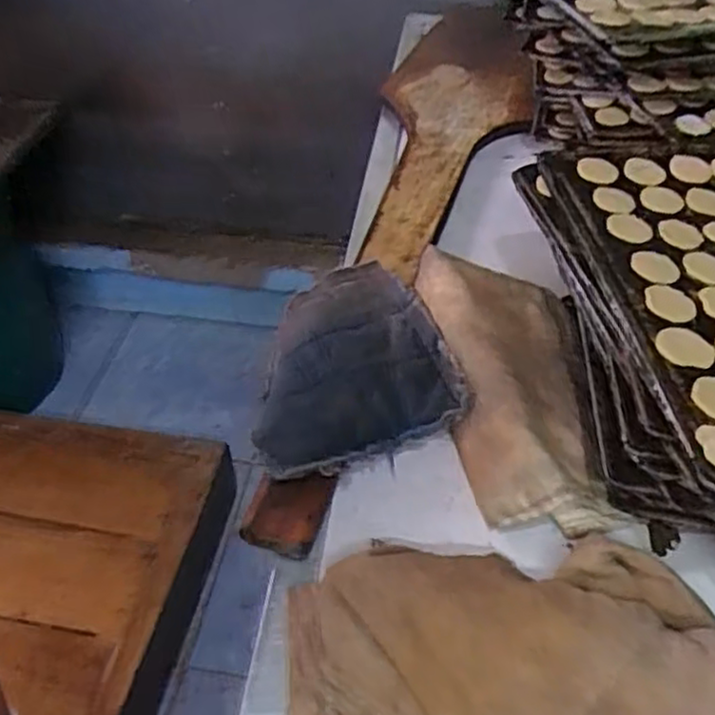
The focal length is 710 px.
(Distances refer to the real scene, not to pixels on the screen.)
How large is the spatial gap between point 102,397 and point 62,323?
0.20 m

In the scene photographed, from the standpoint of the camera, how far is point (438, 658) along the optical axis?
39.2 centimetres

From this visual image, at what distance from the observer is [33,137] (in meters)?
1.41

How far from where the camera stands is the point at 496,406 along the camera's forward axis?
1.645 feet

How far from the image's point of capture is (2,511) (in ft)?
3.75

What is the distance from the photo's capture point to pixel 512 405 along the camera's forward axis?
0.49 meters

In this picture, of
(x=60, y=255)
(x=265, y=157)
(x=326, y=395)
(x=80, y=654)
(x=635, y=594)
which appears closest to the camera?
(x=635, y=594)

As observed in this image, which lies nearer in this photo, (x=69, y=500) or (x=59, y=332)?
(x=69, y=500)

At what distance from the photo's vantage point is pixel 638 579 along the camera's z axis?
1.429 ft

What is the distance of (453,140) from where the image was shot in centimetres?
80.7

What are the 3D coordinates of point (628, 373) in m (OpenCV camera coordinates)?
(0.166, 0.009, 0.439)

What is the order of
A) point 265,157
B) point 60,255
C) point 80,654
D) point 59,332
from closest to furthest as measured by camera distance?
point 80,654
point 265,157
point 60,255
point 59,332

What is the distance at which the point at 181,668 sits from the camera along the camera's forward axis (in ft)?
3.79

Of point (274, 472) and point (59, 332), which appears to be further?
point (59, 332)

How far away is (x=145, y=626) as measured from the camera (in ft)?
3.42

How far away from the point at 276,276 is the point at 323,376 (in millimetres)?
961

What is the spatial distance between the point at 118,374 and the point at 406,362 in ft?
4.40

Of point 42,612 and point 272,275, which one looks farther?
point 272,275

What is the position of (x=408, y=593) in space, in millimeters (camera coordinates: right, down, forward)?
(29, 136, 414)

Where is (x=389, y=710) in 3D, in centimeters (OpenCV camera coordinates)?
(1.7, 18.8, 38.5)

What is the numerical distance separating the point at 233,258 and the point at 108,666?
778mm

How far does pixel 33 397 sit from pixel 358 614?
1557 millimetres

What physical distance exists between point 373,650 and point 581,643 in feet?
0.37
